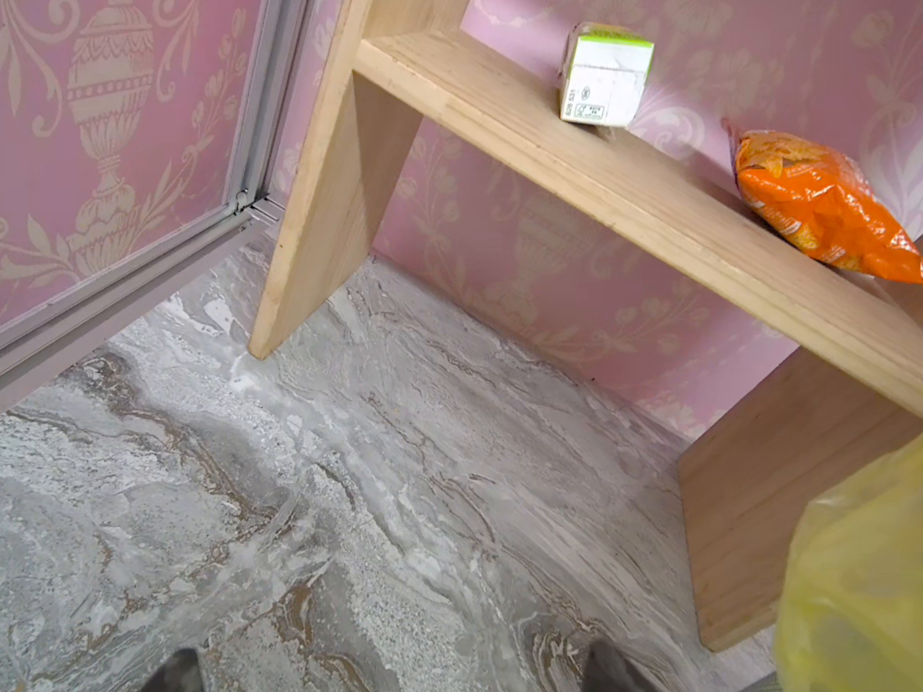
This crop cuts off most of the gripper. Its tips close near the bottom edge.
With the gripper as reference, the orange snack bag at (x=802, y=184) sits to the right.
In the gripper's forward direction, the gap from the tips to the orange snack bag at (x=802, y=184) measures 274 mm.
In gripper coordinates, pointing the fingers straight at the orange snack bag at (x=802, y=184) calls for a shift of 251 mm to the right and 39 mm up.
